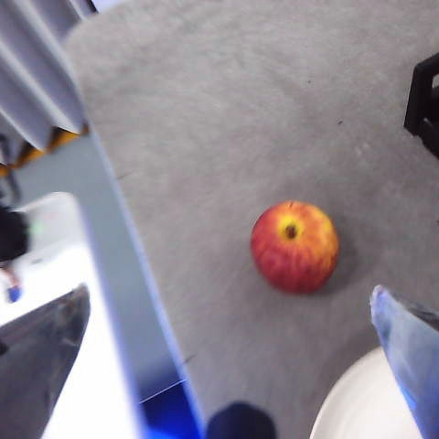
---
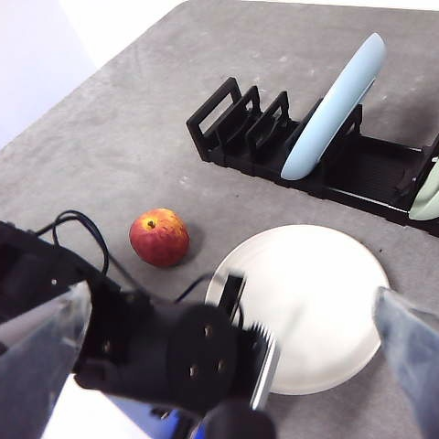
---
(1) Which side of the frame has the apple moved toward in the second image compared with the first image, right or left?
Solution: left
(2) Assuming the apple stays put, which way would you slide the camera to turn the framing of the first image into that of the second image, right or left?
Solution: right
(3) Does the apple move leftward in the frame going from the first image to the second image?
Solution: yes
